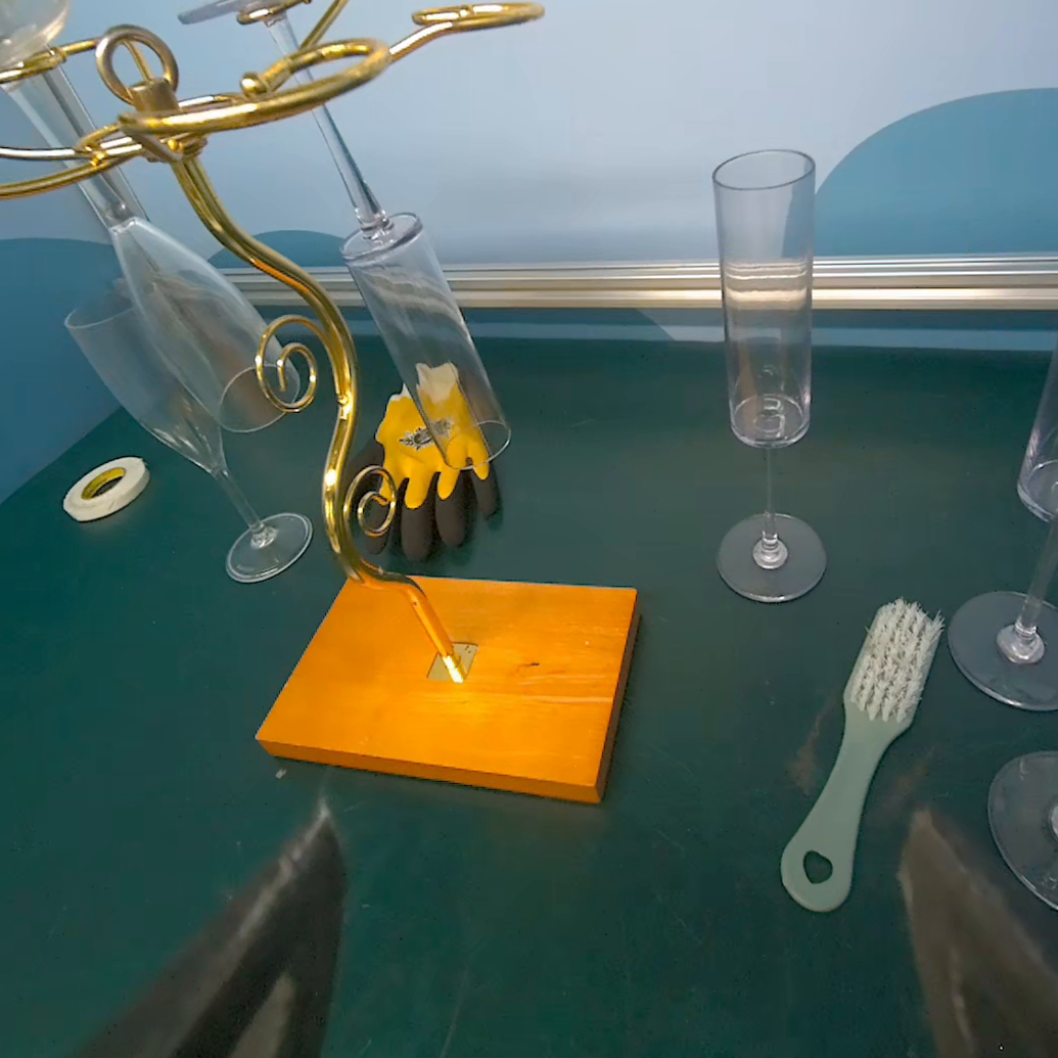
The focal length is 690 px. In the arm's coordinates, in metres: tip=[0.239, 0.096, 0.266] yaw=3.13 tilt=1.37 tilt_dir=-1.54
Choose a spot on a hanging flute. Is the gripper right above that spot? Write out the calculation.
Hanging flute: at (422, 337)
Spot straight below the gripper: below the picture
Gap right in the picture ≈ -0.115 m
Gap up in the picture ≈ 0.293 m
Picture right, in the arm's axes = (cos(yaw), sin(yaw)) = (cos(3.13), sin(3.13)) = (-1.000, 0.012)
Picture up, in the arm's axes = (-sin(yaw), cos(yaw)) = (-0.012, -1.000)
Move = gap right * picture right + gap up * picture up = -0.115 * (-1.000, 0.012) + 0.293 * (-0.012, -1.000) = (0.111, -0.294) m
New position = tip + move = (0.239, 0.096) + (0.111, -0.294) = (0.350, -0.198) m
Distance to move = sqrt(0.111^2 + (-0.294)^2) = 0.314 m
Lined up (within 0.02 m)? 0.314 >= 0.02, so no
